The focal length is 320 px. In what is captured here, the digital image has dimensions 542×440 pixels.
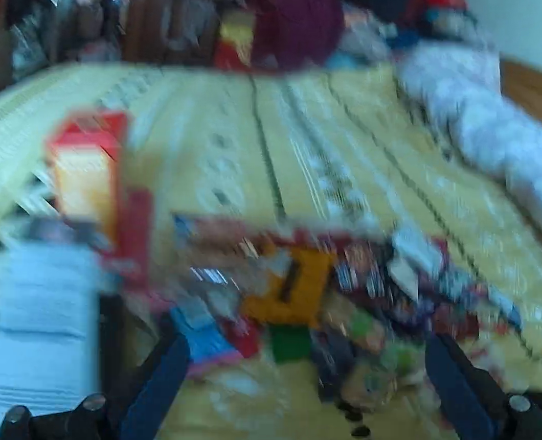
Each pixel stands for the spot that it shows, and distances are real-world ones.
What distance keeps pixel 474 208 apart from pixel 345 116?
1.725 feet

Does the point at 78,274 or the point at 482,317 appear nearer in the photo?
the point at 78,274

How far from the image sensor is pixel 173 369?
0.096 metres

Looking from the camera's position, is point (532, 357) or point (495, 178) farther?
point (495, 178)

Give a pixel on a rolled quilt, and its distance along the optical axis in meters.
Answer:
(539,170), 0.567 meters

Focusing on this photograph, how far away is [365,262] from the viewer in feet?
1.066

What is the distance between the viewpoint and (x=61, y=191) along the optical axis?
0.262m

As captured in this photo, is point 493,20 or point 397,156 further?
point 493,20

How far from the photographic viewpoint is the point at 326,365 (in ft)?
0.897

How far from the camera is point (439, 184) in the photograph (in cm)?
67.6

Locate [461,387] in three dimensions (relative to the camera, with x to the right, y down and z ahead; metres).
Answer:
(0.057, 0.050, 0.072)

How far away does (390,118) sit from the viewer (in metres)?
1.054

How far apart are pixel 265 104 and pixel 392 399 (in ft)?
2.745

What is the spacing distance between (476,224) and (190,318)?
60.7 centimetres

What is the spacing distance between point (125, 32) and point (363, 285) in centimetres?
212.2

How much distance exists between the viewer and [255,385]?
10.23 inches

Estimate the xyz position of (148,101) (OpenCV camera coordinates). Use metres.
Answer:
(-0.330, -0.321, 0.755)

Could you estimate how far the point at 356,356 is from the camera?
27.5 cm
